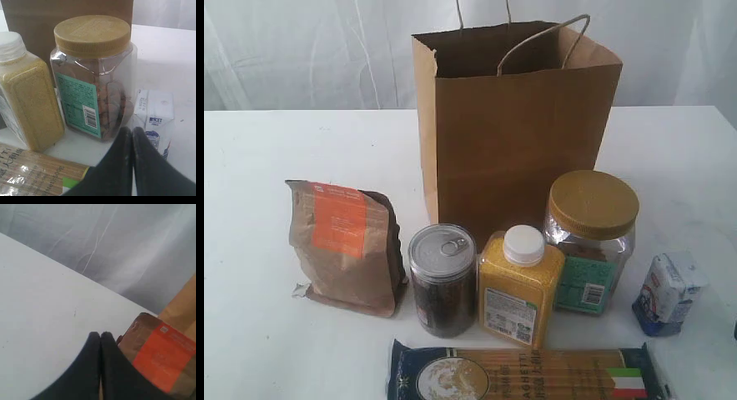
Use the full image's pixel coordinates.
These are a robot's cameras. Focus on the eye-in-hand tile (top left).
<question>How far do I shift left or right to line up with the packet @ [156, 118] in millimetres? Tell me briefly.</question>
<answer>Around 32 mm to the right.</answer>
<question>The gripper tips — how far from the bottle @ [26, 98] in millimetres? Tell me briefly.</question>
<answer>Looks like 168 mm.</answer>
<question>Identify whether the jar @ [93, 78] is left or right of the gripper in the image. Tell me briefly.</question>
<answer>My answer: left.</answer>
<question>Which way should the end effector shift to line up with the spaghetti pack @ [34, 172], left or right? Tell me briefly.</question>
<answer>From what I can see, left.</answer>
